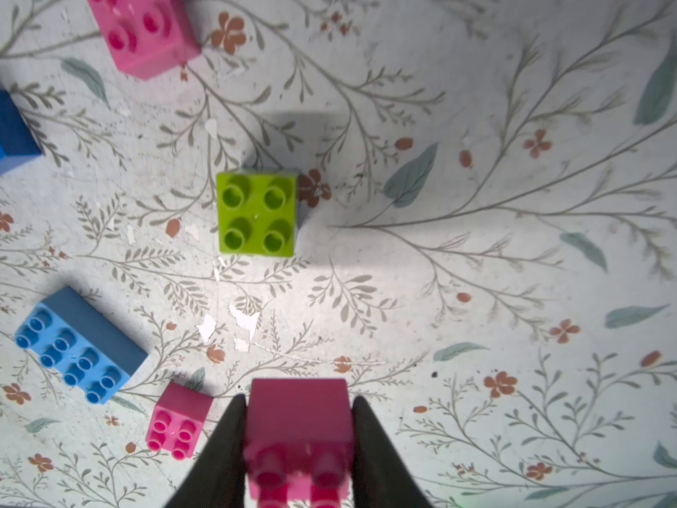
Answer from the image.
Question: In camera-relative terms, what left/right, up/down and forward/back movement carries the lime green brick at (257, 198) to the position of the blue brick at (79, 344)? Answer in m.
Answer: left by 0.111 m, down by 0.071 m, forward by 0.052 m

Question: In the picture, would the pink end brick at (183, 406) be moved right or left to get to the blue brick at (79, 344)?
Answer: left

Question: Is a finger opening of 0.08 m wide enough for the pink end brick at (183, 406)? (Y/N)
Answer: Y

Question: Toward the lime green brick at (257, 198): does the pink end brick at (183, 406) go closer to the camera or farther from the camera?
Answer: closer

Question: Is the lime green brick at (257, 198) narrow enough to grasp if the fingers open to 0.02 m? (Y/N)
Answer: N

Question: If the robot picked up the lime green brick at (257, 198), which way would it have to carry it in the image to reach the pink end brick at (183, 406), down or up?
Answer: down

